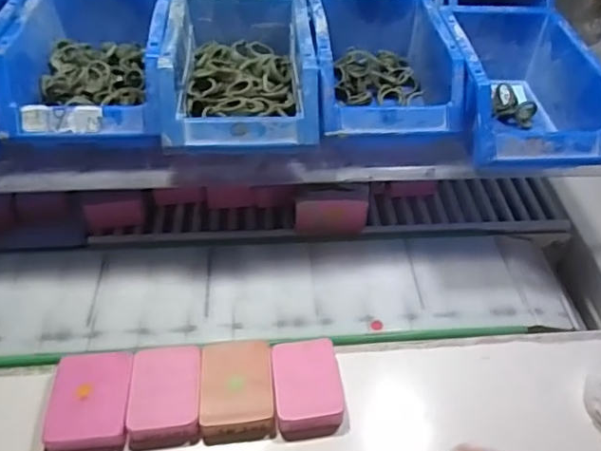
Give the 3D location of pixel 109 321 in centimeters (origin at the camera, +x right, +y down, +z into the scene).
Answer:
(-15.9, 8.1, 48.8)

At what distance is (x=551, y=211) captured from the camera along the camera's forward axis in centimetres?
61.0

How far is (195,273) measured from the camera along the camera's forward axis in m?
0.523

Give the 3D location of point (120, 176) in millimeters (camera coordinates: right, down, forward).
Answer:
(-144, -40, 468)

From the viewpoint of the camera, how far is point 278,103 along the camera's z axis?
504 millimetres

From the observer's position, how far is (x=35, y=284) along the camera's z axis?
51.8 cm

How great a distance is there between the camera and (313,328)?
47.7 centimetres

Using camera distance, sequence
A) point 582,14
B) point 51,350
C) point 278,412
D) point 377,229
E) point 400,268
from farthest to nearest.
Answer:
1. point 582,14
2. point 377,229
3. point 400,268
4. point 51,350
5. point 278,412

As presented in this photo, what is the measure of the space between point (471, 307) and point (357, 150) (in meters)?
0.177

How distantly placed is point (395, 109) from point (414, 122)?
0.066ft

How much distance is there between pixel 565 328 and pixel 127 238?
424mm

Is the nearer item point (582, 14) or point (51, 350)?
point (51, 350)

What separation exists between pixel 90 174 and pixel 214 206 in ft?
0.514

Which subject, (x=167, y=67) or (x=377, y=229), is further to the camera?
(x=377, y=229)

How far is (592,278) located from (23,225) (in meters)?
0.573

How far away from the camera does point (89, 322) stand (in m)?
0.488

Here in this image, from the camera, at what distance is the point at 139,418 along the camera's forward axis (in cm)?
41.7

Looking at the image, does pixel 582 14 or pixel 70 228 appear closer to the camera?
pixel 70 228

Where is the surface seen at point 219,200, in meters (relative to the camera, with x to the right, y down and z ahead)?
(-0.083, -0.026, 0.599)

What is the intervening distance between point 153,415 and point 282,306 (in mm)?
139

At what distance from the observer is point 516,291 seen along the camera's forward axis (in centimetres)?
51.1

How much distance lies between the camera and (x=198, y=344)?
1.508 feet

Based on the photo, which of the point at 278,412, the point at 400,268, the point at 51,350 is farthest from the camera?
the point at 400,268
